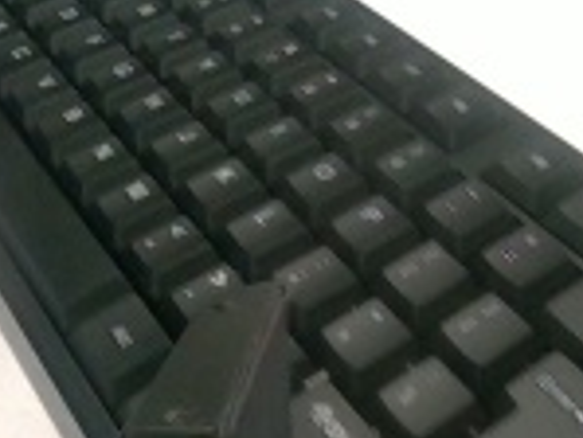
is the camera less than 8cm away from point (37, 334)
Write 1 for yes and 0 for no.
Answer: 0
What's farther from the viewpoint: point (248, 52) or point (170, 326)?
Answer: It's point (248, 52).
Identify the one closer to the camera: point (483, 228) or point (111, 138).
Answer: The closer one is point (483, 228).
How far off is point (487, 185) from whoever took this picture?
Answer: Its depth is about 19.7cm.
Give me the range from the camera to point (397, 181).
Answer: Close to 19.5cm.
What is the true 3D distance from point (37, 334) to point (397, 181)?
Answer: They're about 8.5cm apart.
